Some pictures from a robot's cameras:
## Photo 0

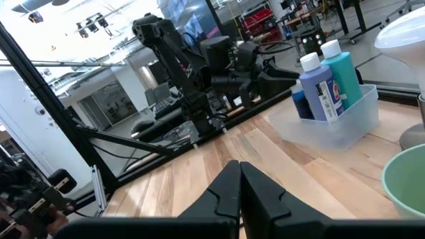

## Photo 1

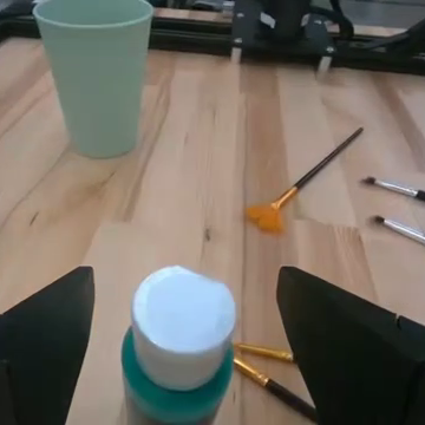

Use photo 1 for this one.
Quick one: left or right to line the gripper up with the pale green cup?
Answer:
Left.
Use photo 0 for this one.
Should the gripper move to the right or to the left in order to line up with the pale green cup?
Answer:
Right.
